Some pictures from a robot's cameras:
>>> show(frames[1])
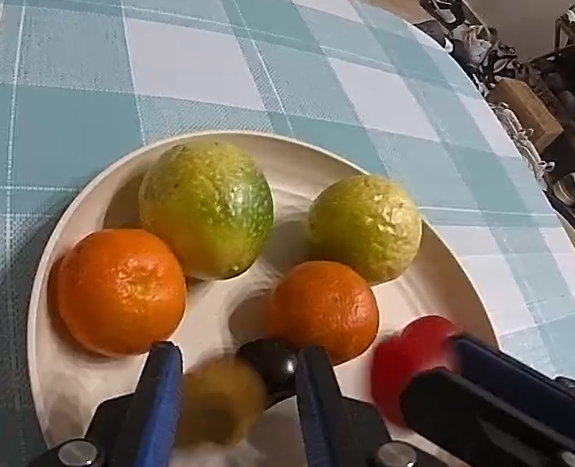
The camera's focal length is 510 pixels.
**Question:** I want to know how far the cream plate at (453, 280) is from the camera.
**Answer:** 26.9 centimeters

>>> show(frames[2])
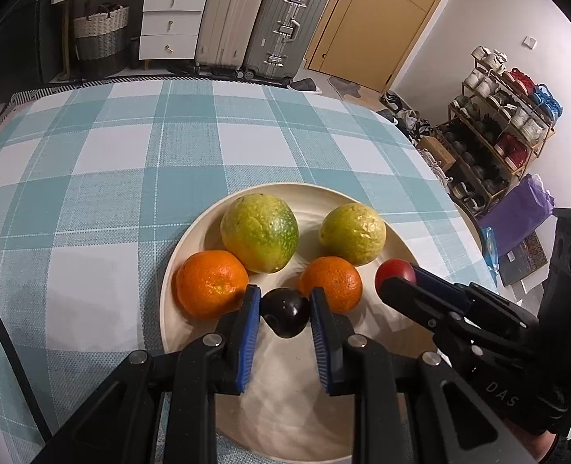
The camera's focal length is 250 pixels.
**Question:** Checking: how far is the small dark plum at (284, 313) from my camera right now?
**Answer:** 12.0 centimeters

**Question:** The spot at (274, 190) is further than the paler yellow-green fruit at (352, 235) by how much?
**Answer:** 3.2 centimeters

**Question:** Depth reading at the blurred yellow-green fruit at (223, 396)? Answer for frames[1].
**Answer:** 16.6 centimeters

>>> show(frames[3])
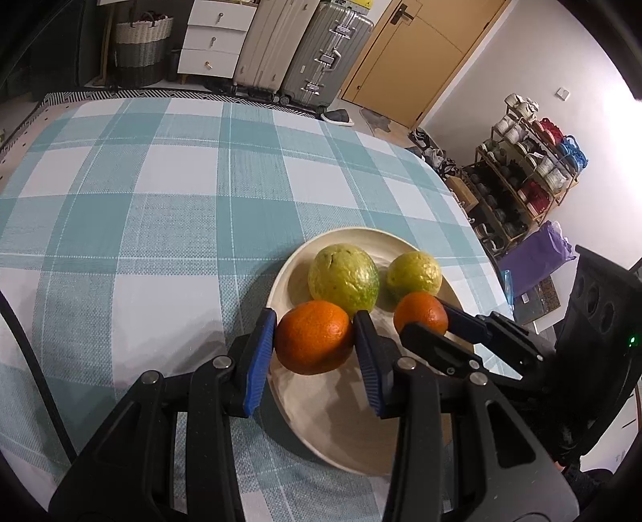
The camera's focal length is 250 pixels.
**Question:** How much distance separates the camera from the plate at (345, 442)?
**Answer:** 14.0 centimeters

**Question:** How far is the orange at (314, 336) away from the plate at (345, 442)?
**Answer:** 10.6 centimeters

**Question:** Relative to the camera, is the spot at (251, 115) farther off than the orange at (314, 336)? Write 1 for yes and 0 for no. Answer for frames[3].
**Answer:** 1

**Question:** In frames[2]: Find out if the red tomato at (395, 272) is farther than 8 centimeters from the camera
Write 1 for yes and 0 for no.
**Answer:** 1

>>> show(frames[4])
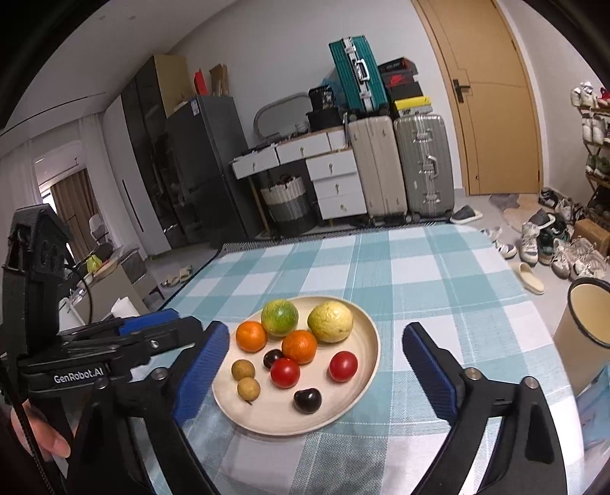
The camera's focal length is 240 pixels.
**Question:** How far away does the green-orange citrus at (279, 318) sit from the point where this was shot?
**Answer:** 28.6 centimeters

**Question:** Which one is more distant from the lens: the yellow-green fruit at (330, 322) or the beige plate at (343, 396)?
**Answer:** the yellow-green fruit

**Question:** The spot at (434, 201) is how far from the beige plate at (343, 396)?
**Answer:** 185.2 centimeters

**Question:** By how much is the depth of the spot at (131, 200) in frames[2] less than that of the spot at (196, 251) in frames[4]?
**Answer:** 218.7 centimeters

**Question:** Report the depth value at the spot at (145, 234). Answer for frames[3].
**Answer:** 17.2 centimeters

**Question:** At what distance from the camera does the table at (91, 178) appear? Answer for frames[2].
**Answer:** 18.6 centimeters

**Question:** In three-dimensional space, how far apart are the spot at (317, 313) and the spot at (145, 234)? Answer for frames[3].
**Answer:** 16.0 centimeters

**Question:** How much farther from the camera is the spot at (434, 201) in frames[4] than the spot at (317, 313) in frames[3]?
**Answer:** 156.1 centimeters

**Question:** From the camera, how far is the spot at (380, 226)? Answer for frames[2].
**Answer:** 19.2 centimeters

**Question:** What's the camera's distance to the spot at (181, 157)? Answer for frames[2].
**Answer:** 23.8 centimeters

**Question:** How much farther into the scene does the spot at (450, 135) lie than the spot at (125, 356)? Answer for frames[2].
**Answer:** 137.1 centimeters

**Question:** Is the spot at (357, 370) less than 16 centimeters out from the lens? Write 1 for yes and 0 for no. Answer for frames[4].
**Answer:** 0

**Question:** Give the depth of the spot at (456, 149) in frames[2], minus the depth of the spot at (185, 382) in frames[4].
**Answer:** 137.7 centimeters

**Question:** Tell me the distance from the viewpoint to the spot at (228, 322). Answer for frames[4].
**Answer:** 36.3 centimeters

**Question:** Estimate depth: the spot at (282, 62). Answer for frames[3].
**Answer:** 128.2 centimeters

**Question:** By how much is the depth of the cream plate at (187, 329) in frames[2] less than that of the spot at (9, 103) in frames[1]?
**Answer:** 8.4 centimeters

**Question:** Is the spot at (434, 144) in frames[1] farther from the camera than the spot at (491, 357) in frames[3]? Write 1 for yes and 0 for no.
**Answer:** 1

